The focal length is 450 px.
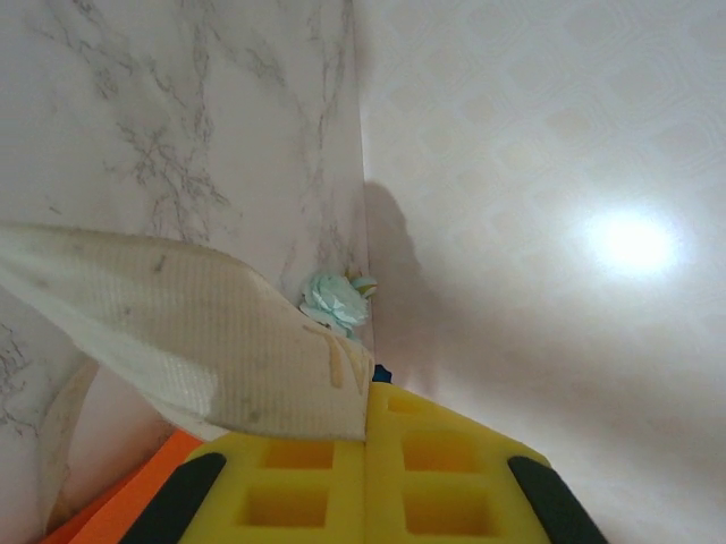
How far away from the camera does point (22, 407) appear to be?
0.842ft

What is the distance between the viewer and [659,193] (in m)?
0.309

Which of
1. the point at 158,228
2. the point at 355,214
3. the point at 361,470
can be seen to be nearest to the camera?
the point at 361,470

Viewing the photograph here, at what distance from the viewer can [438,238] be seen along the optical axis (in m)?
0.452

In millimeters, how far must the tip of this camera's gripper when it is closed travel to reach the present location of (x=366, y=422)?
22

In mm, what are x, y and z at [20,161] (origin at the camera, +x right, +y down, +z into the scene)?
(-170, -54, 219)

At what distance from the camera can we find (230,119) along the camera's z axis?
0.312m

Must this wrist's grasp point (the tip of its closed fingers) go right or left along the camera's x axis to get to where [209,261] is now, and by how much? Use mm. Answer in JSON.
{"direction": "left", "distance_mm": 25}

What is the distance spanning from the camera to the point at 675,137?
28.7cm

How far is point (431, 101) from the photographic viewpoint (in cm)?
38.0

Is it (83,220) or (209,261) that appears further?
(83,220)

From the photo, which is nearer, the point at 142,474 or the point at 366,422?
the point at 366,422

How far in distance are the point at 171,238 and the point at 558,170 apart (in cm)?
29.2

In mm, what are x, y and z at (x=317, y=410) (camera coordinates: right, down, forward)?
(-7, 23, 72)

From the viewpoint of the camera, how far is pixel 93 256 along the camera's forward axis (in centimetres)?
6.8

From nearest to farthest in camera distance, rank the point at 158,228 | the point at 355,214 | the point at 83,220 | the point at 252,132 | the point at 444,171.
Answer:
the point at 83,220, the point at 158,228, the point at 252,132, the point at 444,171, the point at 355,214

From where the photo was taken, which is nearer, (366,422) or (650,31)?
(366,422)

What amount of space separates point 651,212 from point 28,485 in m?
0.456

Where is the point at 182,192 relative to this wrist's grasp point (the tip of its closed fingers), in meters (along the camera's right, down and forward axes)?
(-0.122, -0.082, 0.203)

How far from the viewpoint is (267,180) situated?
1.180ft

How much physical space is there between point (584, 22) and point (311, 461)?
1.071 ft

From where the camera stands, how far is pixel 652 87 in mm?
281

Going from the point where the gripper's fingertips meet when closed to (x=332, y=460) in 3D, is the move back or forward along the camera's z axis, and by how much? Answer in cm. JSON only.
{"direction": "back", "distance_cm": 3.2}

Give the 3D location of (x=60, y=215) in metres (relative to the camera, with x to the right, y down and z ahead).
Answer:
(-0.165, -0.030, 0.241)

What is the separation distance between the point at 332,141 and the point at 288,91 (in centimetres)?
7.3

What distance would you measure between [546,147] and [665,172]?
8.2cm

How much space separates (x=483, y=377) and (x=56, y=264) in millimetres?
505
